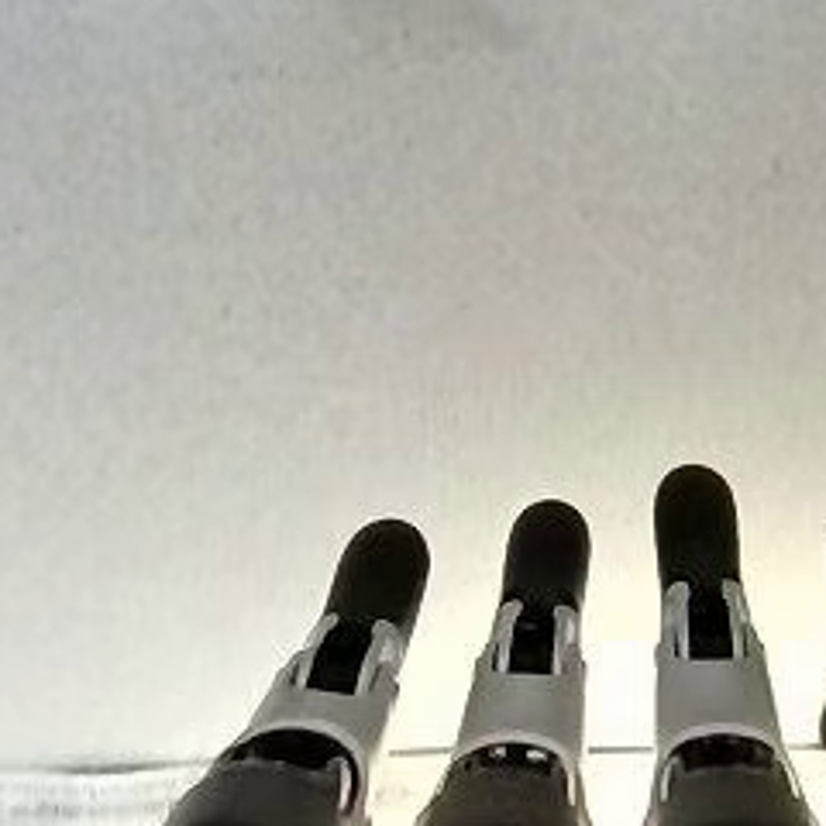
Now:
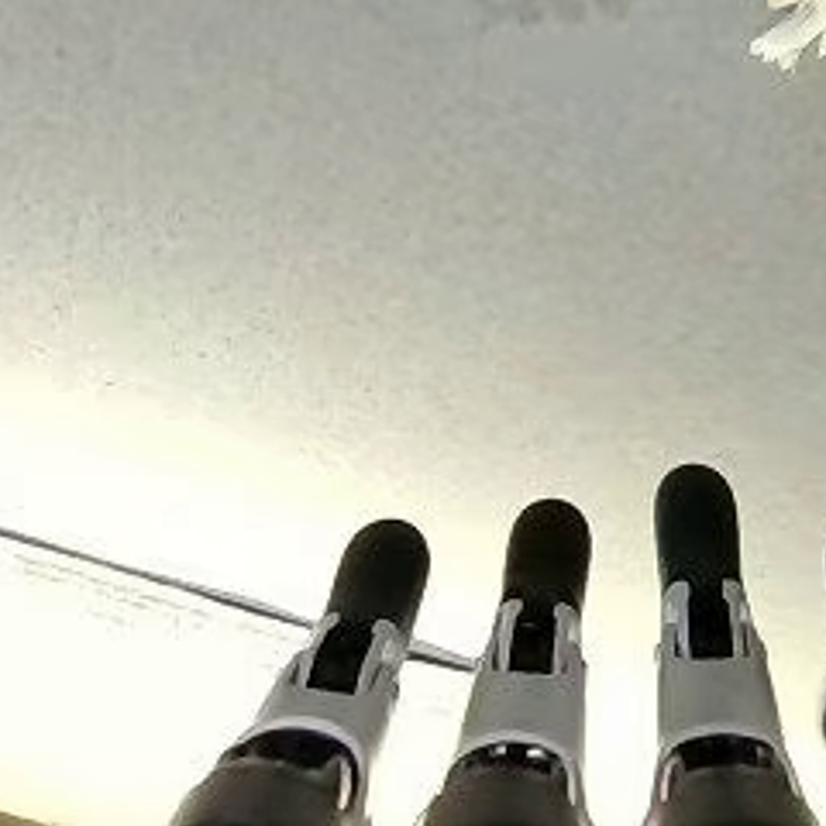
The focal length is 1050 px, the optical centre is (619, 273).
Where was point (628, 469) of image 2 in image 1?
out of view
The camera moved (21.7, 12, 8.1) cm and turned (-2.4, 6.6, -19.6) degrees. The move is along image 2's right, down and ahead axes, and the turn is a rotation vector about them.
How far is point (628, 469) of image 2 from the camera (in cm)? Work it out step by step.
Same point in image 1: out of view, so can't triangulate
Estimated depth ≈ 67.2 cm
